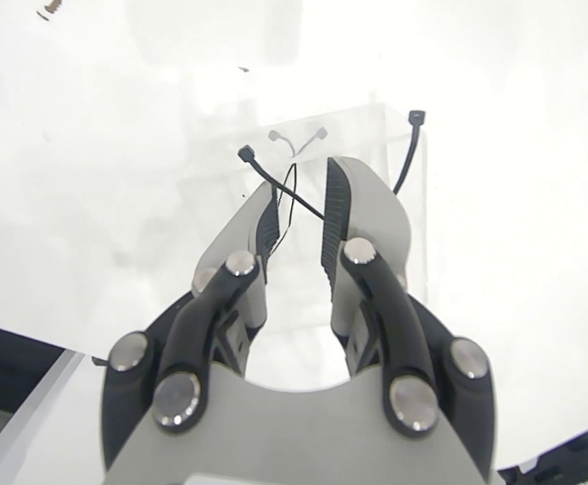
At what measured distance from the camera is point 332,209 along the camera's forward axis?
0.11 metres

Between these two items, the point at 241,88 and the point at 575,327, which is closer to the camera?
the point at 241,88

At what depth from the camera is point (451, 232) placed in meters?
0.19

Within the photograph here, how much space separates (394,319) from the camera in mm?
76

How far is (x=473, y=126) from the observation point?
144 mm

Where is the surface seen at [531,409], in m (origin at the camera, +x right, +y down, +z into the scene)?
(0.217, 0.146, 0.317)

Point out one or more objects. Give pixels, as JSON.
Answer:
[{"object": "thin black plastic zip tie", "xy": [302, 202]}]

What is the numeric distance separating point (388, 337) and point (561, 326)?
0.822 ft

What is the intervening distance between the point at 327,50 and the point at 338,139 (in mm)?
42

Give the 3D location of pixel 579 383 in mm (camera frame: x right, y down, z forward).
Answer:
(247, 117, 296)

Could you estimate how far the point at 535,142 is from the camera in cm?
15.1

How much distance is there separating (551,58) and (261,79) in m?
0.13

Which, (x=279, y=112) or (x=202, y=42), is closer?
(x=202, y=42)

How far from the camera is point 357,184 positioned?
0.10 m

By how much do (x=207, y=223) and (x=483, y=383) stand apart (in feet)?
0.46

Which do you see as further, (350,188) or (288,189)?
(288,189)

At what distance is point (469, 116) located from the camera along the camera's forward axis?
0.463ft

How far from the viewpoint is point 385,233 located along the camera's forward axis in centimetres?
9.6
